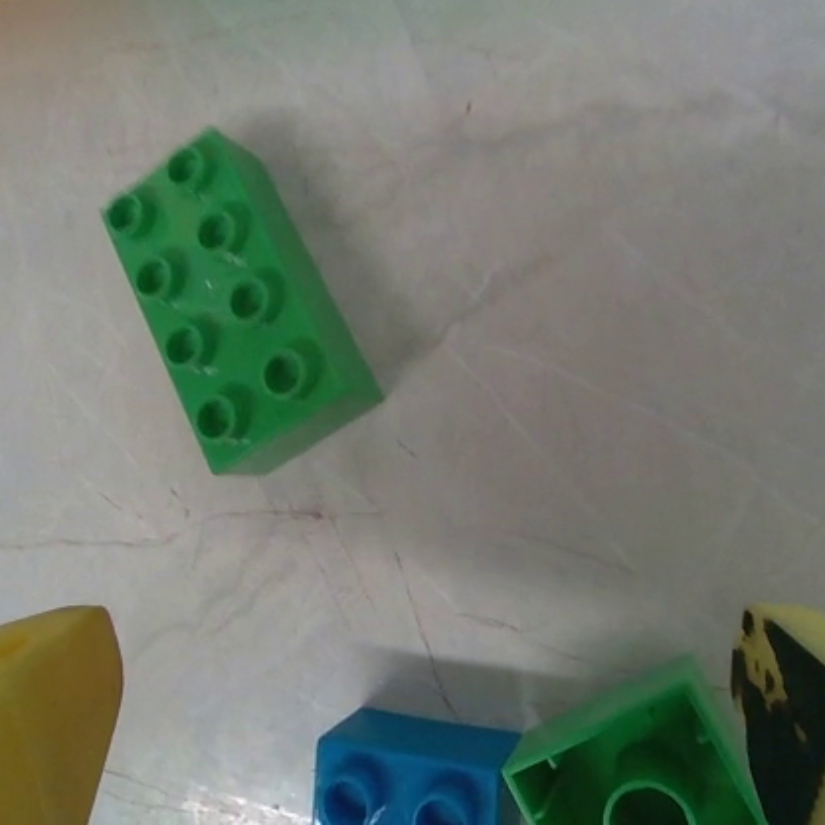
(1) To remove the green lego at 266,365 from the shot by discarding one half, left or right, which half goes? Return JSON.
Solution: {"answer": "left"}
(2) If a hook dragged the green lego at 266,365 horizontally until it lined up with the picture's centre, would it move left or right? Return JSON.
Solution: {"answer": "right"}
